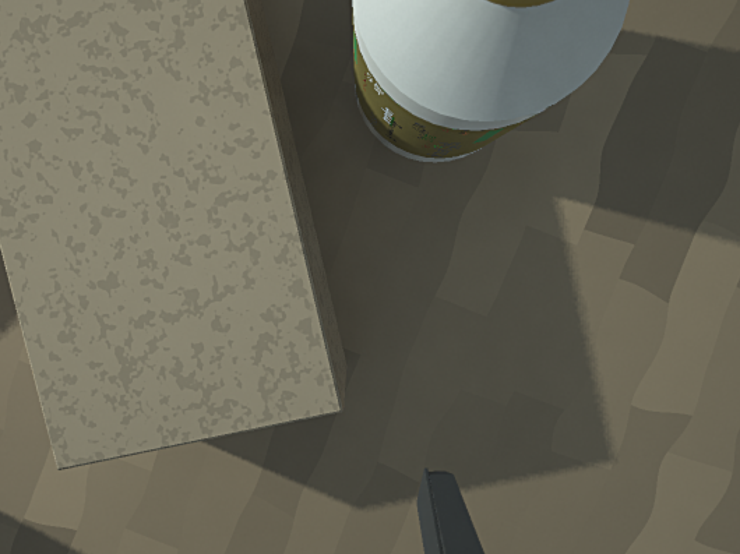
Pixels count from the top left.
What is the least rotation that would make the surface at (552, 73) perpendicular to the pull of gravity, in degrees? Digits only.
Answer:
56
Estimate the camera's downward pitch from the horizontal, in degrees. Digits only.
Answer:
85
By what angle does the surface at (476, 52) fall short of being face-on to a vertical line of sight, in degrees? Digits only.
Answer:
56
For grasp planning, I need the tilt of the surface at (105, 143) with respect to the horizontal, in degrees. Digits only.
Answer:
0
